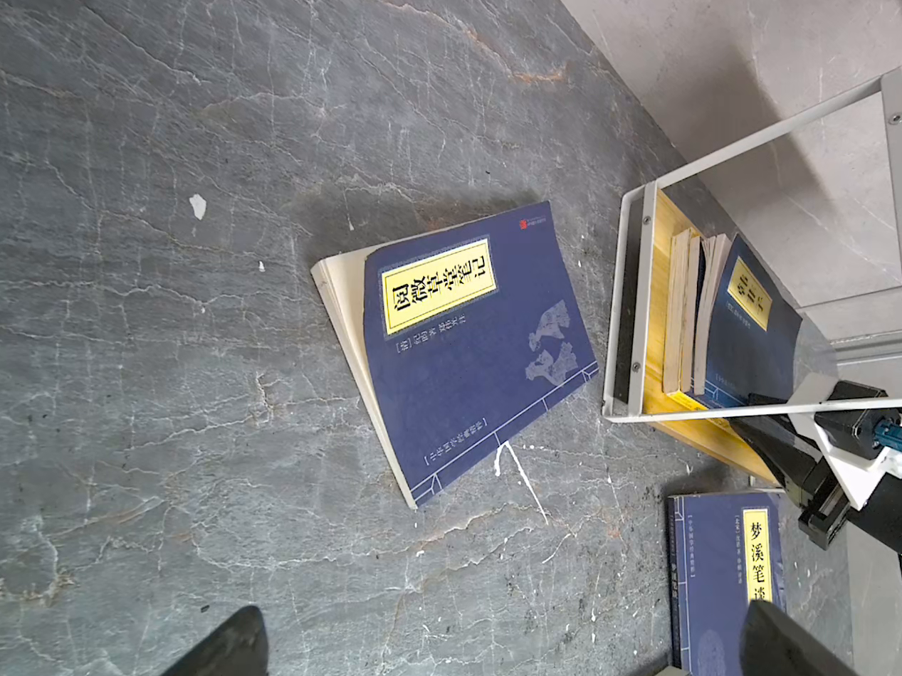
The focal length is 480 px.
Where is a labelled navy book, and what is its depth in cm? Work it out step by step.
Pixel: (453, 307)
Edge pixels: (429, 233), (494, 449)
Size in pixels = sqrt((494 - 429)^2 + (449 - 233)^2) = 226 px
Physical size ≈ 12.7 cm
Depth = focal length * physical size / size in pixels = 480 * 12.7 / 226 = 27.0 cm
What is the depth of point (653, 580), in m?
0.41
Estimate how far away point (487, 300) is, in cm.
30.4
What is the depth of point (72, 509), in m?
0.17
